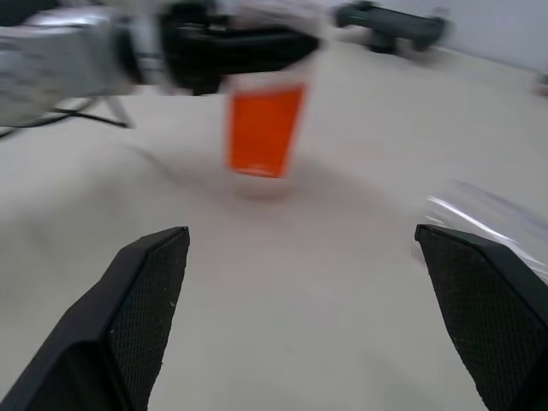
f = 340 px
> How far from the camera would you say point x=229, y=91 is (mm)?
255
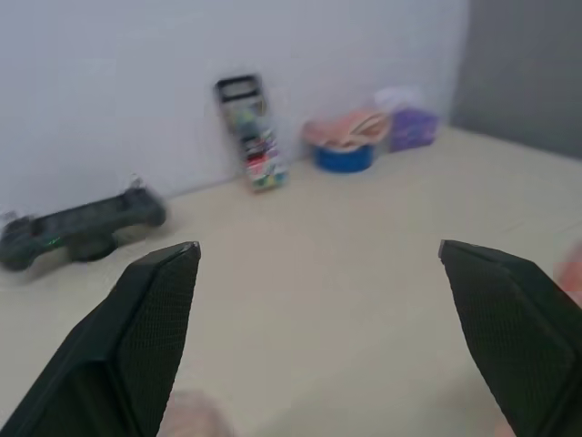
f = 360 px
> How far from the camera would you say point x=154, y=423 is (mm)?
72
